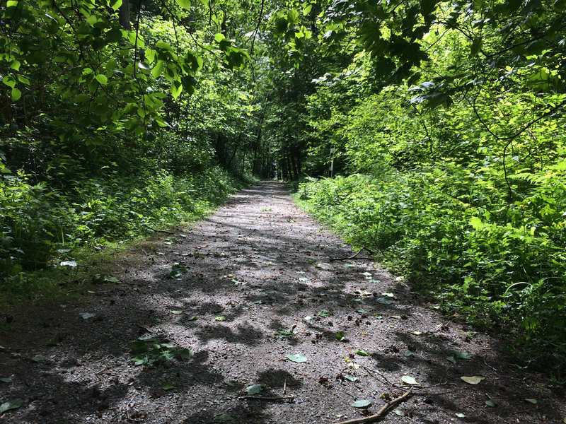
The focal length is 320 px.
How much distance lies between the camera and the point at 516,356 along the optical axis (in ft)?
9.48

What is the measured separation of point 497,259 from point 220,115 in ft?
55.4

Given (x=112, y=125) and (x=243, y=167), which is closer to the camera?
(x=112, y=125)

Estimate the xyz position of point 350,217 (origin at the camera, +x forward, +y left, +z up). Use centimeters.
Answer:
(870, -186, -15)

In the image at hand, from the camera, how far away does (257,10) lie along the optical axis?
5230 millimetres

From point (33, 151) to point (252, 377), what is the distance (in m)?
6.46

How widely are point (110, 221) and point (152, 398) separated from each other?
462 centimetres

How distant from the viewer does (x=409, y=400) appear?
7.79 feet

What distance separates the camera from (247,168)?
140 feet

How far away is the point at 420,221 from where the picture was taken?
5.41 metres

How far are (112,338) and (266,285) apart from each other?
2.18 m

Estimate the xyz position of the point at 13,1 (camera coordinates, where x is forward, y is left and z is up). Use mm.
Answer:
(2211, 1879, 1469)

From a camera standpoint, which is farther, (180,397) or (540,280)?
(540,280)

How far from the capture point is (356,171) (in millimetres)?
13414

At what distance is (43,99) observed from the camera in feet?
22.7

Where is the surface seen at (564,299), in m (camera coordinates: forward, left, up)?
(2.93, -2.60, -0.81)

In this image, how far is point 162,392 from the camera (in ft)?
7.63

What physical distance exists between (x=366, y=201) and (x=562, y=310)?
5.29 meters

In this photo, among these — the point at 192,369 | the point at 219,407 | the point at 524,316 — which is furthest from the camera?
the point at 524,316

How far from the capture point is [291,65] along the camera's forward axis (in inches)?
200

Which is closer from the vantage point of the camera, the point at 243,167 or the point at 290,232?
the point at 290,232

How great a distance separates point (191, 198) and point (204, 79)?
16.1 feet

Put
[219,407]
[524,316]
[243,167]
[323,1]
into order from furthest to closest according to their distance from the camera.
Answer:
[243,167], [323,1], [524,316], [219,407]
